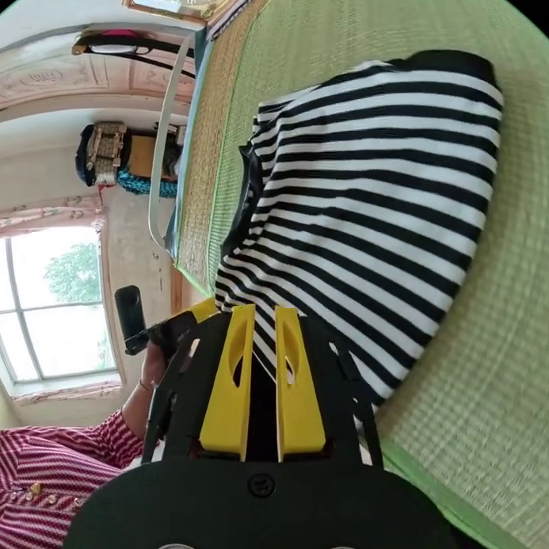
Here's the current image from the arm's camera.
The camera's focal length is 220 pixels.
estimated depth of point <173, 128> (metres)	1.42
point <207, 134> observed depth (metres)	0.44
point <123, 203> range from camera (metres)	1.93
